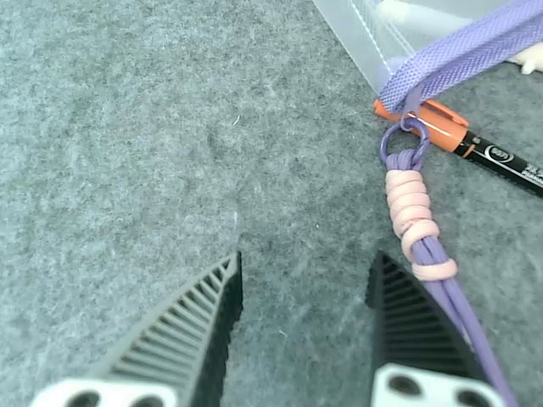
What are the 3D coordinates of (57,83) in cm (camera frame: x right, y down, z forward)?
(-10.4, -5.8, 18.8)

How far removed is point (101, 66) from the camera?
191 millimetres

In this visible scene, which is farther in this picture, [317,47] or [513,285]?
[317,47]

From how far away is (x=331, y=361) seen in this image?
0.479 ft

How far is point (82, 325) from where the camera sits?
152 millimetres

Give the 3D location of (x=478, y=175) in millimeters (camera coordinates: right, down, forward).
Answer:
(91, -12, 168)

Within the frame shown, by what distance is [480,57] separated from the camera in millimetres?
169

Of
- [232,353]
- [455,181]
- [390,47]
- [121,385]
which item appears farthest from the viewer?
[390,47]

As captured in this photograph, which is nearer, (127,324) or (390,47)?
(127,324)

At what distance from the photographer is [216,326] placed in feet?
0.313

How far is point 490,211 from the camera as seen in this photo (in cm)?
16.3

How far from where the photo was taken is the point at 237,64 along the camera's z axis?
0.190 meters

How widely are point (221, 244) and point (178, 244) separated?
0.018 m

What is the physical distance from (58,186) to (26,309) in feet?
0.174

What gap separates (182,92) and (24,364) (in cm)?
13.2

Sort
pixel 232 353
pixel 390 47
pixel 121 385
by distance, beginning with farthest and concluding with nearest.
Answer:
pixel 390 47 → pixel 232 353 → pixel 121 385

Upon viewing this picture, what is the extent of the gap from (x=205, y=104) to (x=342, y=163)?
2.77 inches

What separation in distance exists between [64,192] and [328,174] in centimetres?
11.7

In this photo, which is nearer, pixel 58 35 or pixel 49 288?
pixel 49 288

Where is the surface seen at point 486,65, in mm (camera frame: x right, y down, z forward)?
(97, -61, 172)

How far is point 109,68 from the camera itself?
0.190 meters

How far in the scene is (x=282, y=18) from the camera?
0.653 feet

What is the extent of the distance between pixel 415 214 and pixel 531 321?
6.2 centimetres
